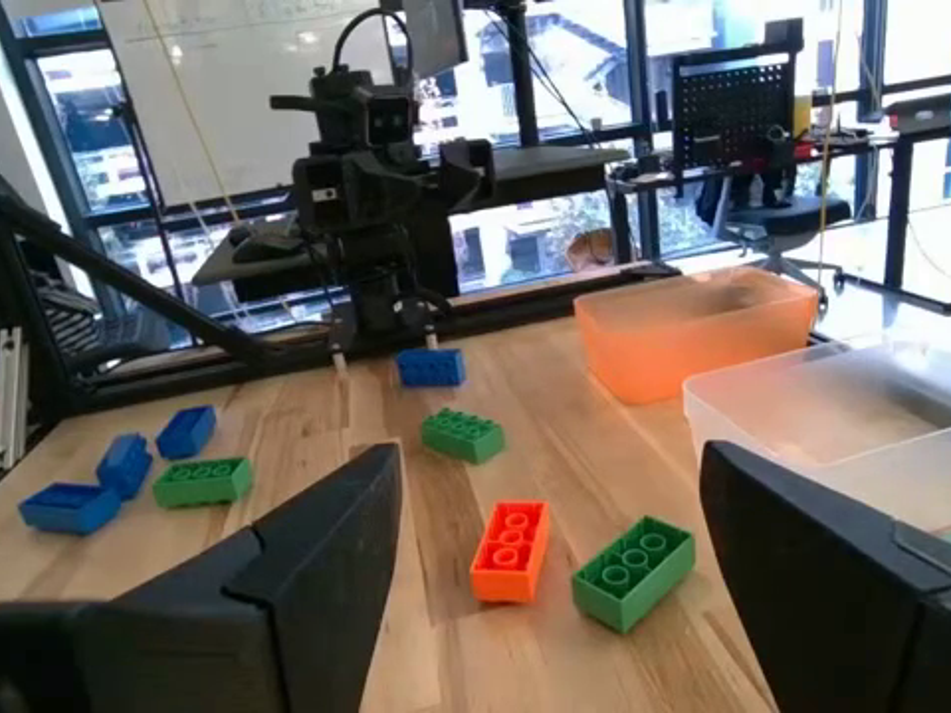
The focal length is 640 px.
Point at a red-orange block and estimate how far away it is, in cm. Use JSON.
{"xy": [510, 551], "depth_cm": 35.1}
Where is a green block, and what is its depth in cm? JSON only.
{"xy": [640, 565], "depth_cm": 32.5}
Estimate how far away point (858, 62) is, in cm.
314.0
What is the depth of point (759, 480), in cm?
8.7
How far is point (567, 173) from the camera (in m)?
1.158
